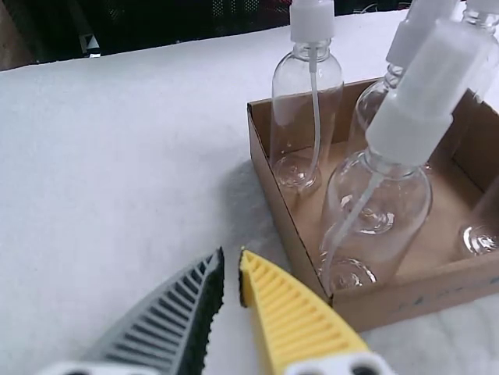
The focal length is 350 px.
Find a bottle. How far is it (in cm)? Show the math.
Position in the image: (307, 82)
Endpoints: (272, 95), (340, 97)
Size in the image = √((340 - 272)² + (97 - 95)²) = 68 px
Physical size ≈ 4.3 cm
Depth = focal length · physical size / size in the image = 350 · 4.3 / 68 = 22.1 cm
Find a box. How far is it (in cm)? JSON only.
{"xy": [433, 280], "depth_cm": 17.4}
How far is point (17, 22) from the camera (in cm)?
142.5
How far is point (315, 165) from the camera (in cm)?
27.3
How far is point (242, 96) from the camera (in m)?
0.37
